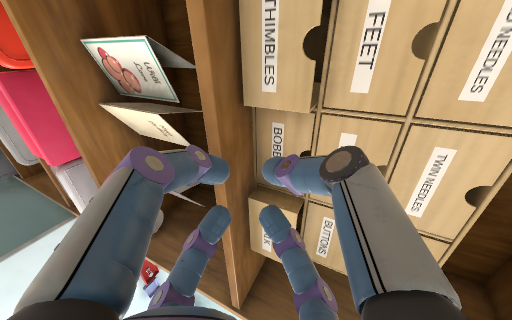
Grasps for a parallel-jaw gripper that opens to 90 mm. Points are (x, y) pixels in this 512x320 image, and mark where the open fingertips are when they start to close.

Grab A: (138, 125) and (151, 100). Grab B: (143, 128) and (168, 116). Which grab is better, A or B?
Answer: B

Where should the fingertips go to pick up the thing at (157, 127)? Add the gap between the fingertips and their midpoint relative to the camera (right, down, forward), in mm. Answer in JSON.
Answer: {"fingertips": [[160, 141], [173, 120]], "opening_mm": 50, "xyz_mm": [-175, -57, 393]}

